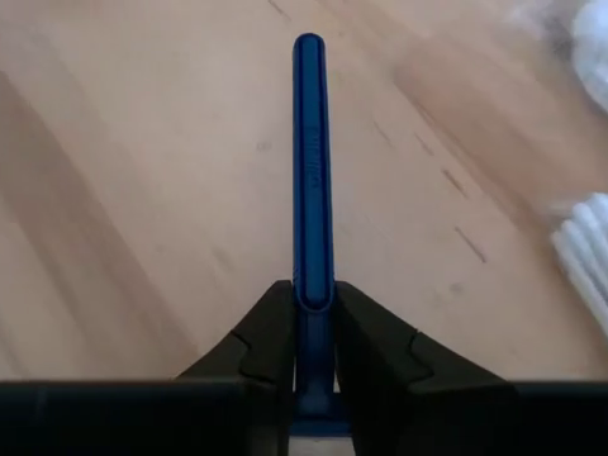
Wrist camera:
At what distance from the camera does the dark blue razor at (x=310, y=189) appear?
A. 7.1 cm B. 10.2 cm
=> B
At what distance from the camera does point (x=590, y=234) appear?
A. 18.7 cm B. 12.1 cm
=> B
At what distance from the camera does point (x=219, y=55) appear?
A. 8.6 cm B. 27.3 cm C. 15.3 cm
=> C
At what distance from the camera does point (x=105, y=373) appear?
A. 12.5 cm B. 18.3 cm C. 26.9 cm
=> A
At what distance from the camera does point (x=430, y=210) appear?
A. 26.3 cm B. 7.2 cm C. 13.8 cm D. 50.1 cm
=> C
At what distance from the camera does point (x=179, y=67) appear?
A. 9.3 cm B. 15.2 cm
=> B
